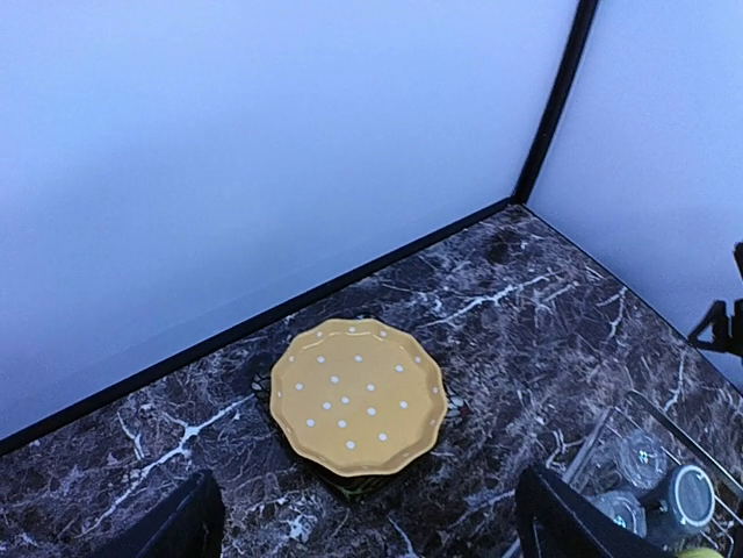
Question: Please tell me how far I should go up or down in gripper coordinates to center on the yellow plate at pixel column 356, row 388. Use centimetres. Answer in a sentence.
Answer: The gripper's vertical error to the yellow plate at pixel column 356, row 388, expressed in its own frame, is 20.4 cm down.

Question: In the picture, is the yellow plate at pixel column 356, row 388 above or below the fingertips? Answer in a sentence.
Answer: The yellow plate at pixel column 356, row 388 appears above the fingertips in the picture.

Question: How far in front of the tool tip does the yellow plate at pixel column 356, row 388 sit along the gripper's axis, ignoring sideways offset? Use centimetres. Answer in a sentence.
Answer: Along the tool axis, the yellow plate at pixel column 356, row 388 sits beyond the tool tip by 29.0 cm.

